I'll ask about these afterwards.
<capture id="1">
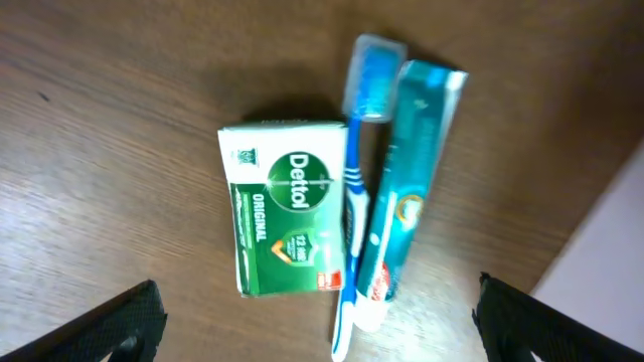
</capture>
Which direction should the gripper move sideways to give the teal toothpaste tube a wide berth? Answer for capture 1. left
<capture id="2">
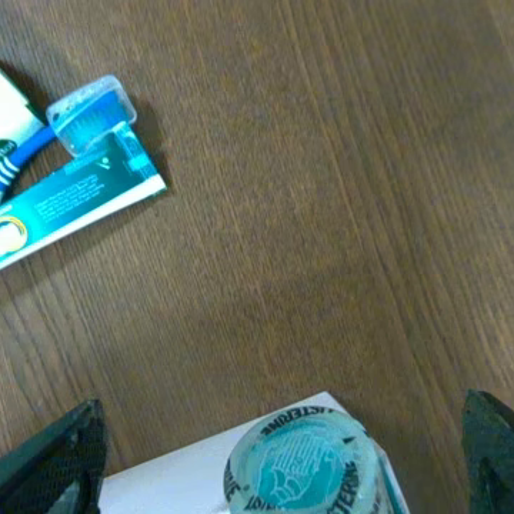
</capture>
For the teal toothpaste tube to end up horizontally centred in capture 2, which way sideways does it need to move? right
